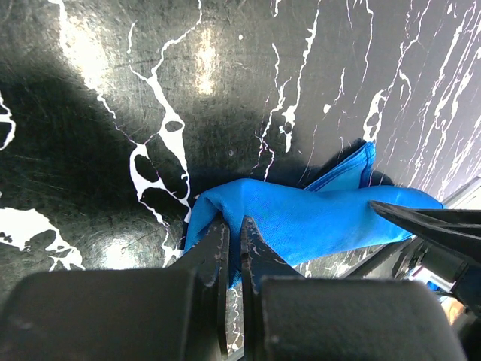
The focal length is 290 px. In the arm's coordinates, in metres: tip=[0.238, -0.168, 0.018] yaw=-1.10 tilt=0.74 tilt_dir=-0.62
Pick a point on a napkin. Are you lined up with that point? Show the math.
Napkin: at (301, 218)
Spot straight below the gripper: (226, 211)
Offset right in the image ≈ 0.038 m
Offset up in the image ≈ -0.011 m
Image right, in the arm's axes = (cos(yaw), sin(yaw)) = (cos(-1.10), sin(-1.10)) = (0.454, -0.891)
Image up, in the arm's axes = (-sin(yaw), cos(yaw)) = (0.891, 0.454)
Move = offset right * image right + offset up * image up = 0.038 * (0.454, -0.891) + (-0.011) * (0.891, 0.454) = (0.007, -0.039) m
Goal = tip + move = (0.238, -0.168) + (0.007, -0.039) = (0.245, -0.207) m
Distance to move = sqrt(0.007^2 + (-0.039)^2) = 0.040 m
Lined up (within 0.02 m)? 0.040 >= 0.02, so no
